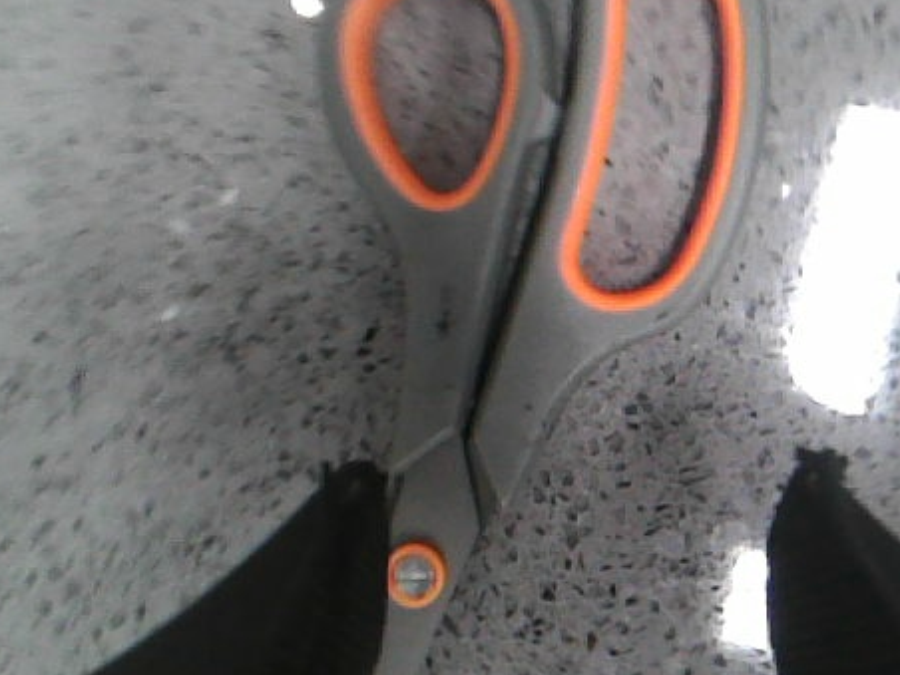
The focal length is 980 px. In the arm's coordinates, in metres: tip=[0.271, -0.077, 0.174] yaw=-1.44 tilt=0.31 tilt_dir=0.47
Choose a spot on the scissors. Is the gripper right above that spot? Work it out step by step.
Scissors: pixel (500, 351)
Where the gripper would land: (610, 416)
Error right in the picture ≈ -0.019 m
Error up in the picture ≈ 0.013 m
Picture right, in the arm's axes = (cos(yaw), sin(yaw)) = (cos(-1.44), sin(-1.44)) = (0.130, -0.991)
Picture up, in the arm's axes = (-sin(yaw), cos(yaw)) = (0.991, 0.130)
Move = error right × picture right + error up × picture up = -0.019 × (0.130, -0.991) + 0.013 × (0.991, 0.130) = (0.010, 0.021) m
New position = tip + move = (0.271, -0.077) + (0.010, 0.021) = (0.281, -0.056) m
Length of the move = √(0.010² + 0.021²) = 0.023 m
Lined up (within 0.02 m)? 0.023 ≥ 0.02, so no
